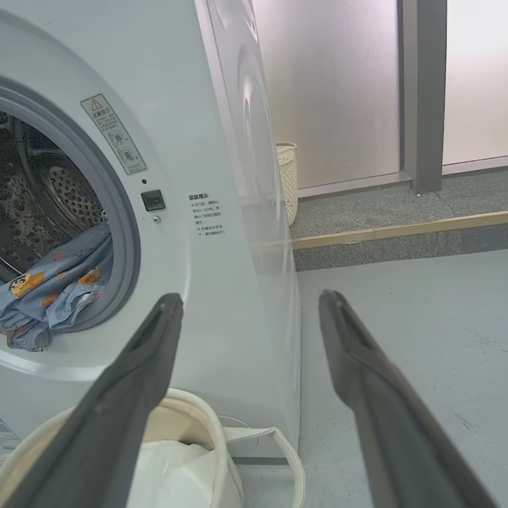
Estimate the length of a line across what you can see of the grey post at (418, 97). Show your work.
Physical span ≈ 14.0 cm
Edge pixels: (399, 97), (444, 97)
Span in pixels = 444 - 399 = 45 px
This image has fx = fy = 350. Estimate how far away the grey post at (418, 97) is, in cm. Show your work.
Depth = focal length * physical span / span in pixels = 350 * 14.0 / 45 = 108.9 cm
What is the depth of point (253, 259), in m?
0.405
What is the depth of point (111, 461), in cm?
6.3
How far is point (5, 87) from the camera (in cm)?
35.3
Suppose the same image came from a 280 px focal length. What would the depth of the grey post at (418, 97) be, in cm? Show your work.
Depth = focal length * physical span / span in pixels = 280 * 14.0 / 45 = 87.1 cm
